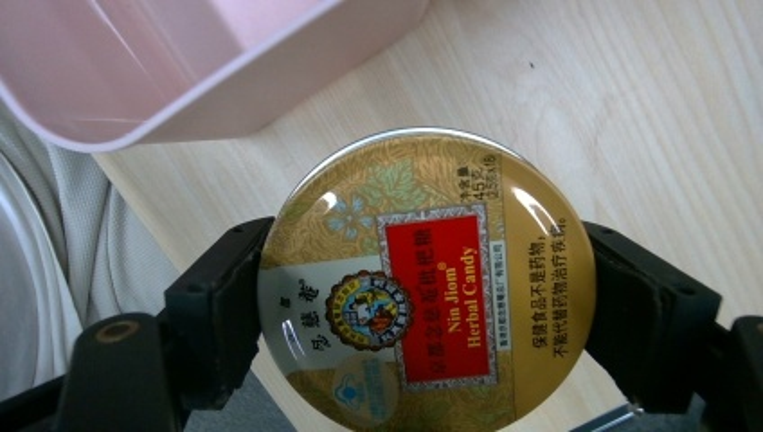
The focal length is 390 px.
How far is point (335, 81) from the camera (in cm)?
23.5
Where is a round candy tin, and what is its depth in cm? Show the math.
Position in the image: (427, 278)
Opposite edges: (260, 279), (594, 279)
Span in pixels = 594 − 260 = 334 px
True span ≈ 5.9 cm
Depth = focal length × true span ÷ span in pixels = 390 × 5.9 ÷ 334 = 6.9 cm
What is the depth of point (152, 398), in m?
0.048
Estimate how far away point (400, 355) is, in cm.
7.0
